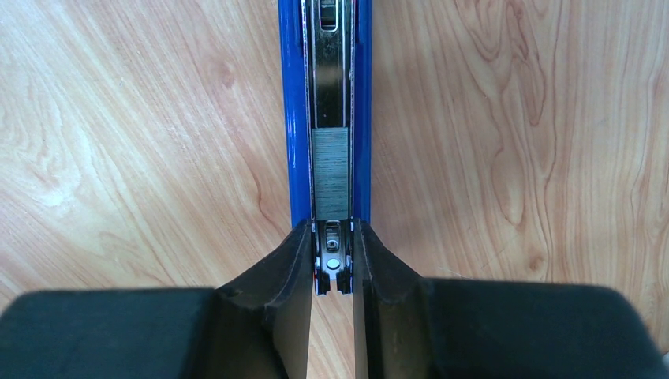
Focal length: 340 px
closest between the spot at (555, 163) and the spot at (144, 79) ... The spot at (144, 79)
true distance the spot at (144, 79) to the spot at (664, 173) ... 242 millimetres
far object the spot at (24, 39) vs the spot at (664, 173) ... The spot at (664, 173)
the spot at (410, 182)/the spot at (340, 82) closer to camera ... The spot at (340, 82)
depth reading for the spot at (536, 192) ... 165 millimetres
